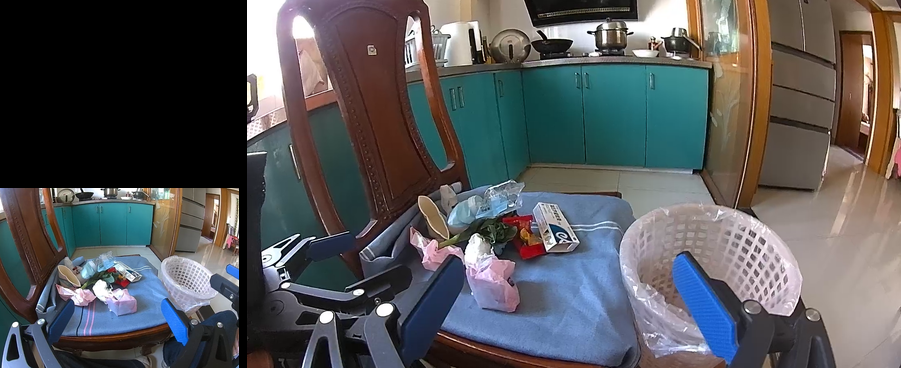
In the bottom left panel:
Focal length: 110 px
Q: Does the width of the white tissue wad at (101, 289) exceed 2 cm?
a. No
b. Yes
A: b
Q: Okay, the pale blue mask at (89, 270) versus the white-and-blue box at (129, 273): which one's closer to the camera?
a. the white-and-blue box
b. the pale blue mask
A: b
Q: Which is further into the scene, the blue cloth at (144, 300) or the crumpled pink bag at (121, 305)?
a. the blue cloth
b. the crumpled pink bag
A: a
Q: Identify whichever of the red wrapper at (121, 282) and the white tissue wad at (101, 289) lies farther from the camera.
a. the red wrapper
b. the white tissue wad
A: a
